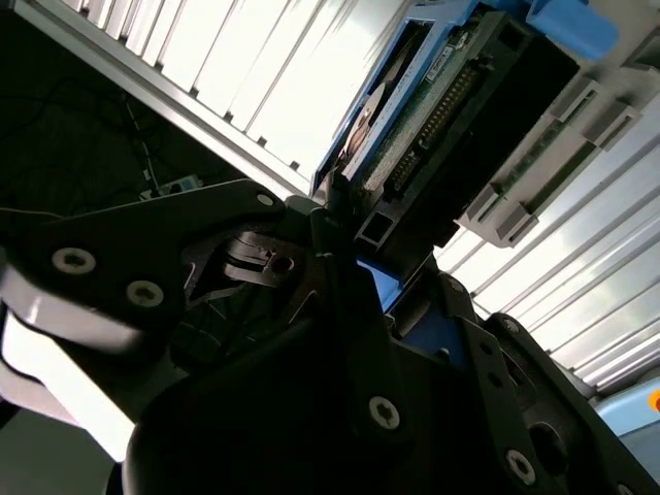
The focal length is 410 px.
Pixel 226,20: more than 780 millimeters from the lens or not?
Answer: nope
Please identify which of pixel 639,448 and pixel 305,330 is nearest the camera.
Answer: pixel 305,330
Guess how far pixel 466,55 is from the lens. I need it in mm.
Answer: 106 millimeters
At what distance from the camera does pixel 147,30 appear (mm)?
Answer: 370 millimeters
So how far is pixel 639,448 from pixel 147,30 (mm)?
Answer: 690 millimeters
Report the depth value at pixel 575,232. I need it in mm.
Answer: 397 millimeters
Checking: how far is pixel 555,107 from my camera right now (mm)?
Answer: 337 millimeters
What's the straight distance from pixel 305,330 over to pixel 555,107 (mm)?
Answer: 343 millimeters
